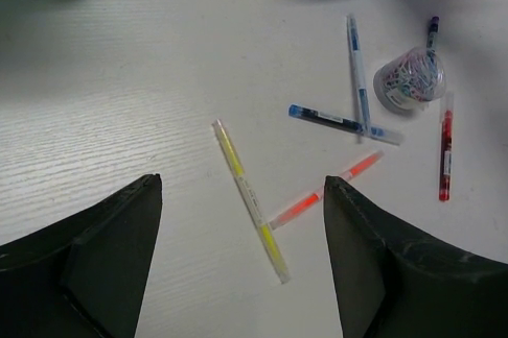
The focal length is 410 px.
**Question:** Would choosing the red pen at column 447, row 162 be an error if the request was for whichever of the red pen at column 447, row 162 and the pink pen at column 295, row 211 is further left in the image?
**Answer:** yes

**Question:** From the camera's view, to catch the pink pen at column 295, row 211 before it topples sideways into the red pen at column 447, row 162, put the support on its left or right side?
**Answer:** right

